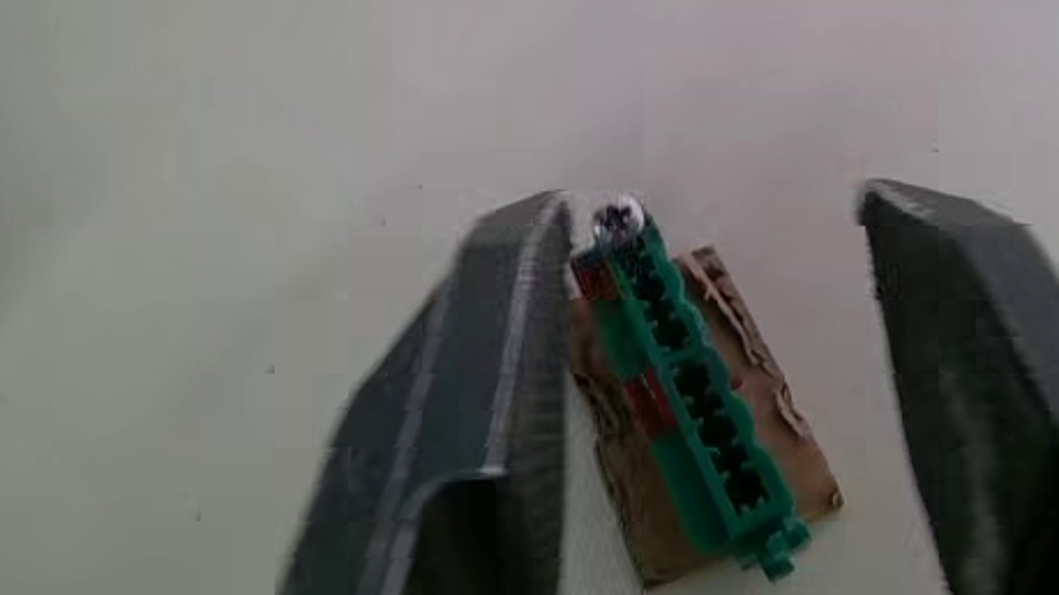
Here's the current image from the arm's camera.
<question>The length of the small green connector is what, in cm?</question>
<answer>It's 4.7 centimeters long.</answer>
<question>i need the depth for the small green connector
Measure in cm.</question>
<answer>10.3 centimeters from the camera.</answer>
